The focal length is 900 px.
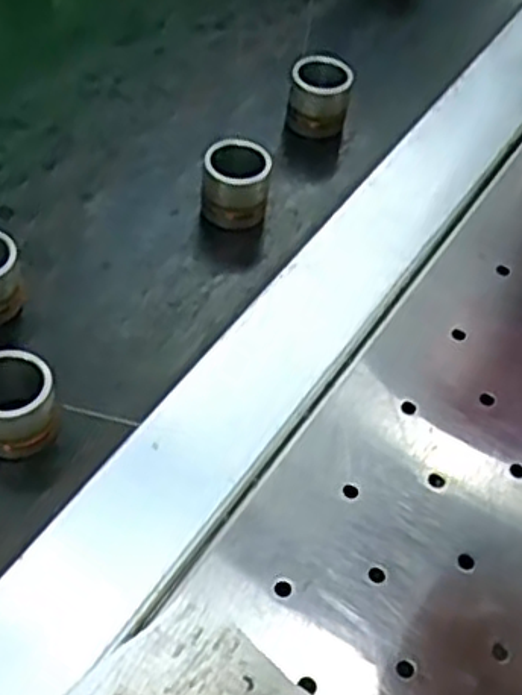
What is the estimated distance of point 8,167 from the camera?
13.97 inches

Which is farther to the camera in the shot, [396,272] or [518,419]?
[396,272]

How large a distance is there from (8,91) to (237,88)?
0.10m

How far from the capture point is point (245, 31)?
1.458 ft

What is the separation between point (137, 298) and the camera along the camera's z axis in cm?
32.0

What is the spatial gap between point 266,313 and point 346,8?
0.741 feet

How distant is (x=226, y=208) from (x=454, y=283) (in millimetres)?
87

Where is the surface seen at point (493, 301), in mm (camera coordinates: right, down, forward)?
(83, -16, 327)

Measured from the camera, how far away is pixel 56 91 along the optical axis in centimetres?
39.1

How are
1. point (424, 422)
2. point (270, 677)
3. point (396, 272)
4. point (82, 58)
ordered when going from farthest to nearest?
point (82, 58) → point (396, 272) → point (424, 422) → point (270, 677)

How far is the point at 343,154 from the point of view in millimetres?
383

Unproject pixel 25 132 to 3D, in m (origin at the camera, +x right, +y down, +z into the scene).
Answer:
(-0.095, -0.086, 0.366)

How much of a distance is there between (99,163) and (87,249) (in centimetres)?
4.8

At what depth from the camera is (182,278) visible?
328mm

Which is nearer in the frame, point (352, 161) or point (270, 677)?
point (270, 677)

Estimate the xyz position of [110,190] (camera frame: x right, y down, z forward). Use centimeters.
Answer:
(-5.9, -6.1, 35.6)

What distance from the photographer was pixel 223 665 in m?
0.23

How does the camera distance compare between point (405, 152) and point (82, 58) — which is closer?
point (405, 152)

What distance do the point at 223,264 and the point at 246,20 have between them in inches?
6.82

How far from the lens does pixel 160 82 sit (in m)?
0.41

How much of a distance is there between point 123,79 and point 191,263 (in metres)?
0.12

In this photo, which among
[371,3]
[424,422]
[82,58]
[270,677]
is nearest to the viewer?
[270,677]

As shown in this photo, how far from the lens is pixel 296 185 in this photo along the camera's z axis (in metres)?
0.36
